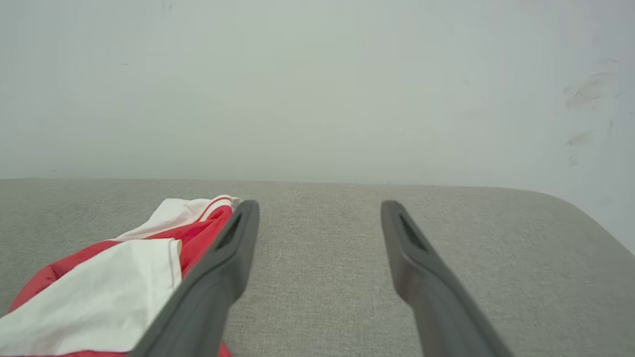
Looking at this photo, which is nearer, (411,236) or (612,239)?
(411,236)

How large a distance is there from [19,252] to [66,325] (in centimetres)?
23.7

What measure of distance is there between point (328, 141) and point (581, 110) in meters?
0.469

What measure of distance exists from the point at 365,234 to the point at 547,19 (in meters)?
0.472

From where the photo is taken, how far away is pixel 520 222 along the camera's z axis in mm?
382

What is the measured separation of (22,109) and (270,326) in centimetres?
74.2

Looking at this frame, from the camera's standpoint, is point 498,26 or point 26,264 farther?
point 498,26

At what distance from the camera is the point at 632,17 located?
0.483 m

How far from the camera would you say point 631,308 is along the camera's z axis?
0.270 meters

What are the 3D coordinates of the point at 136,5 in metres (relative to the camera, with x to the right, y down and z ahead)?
(-0.307, -0.294, 0.519)

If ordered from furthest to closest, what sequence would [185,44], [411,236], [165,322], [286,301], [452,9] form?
[185,44], [452,9], [286,301], [411,236], [165,322]

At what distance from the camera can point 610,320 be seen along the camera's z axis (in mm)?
258

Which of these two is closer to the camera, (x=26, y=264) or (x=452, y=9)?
(x=26, y=264)

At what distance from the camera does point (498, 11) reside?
19.42 inches

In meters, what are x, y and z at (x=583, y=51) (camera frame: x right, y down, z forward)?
(0.449, -0.215, 0.512)

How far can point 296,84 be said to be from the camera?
1.844 feet

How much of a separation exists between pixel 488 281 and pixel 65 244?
1.494ft

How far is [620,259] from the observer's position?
33.1cm

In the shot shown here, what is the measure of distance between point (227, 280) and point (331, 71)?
0.517m

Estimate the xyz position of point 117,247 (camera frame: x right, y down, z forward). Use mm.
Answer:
(-152, 53, 227)

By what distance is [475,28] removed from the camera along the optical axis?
506 millimetres

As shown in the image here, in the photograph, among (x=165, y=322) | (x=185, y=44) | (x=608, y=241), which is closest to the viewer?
(x=165, y=322)

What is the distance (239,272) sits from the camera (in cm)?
8.5
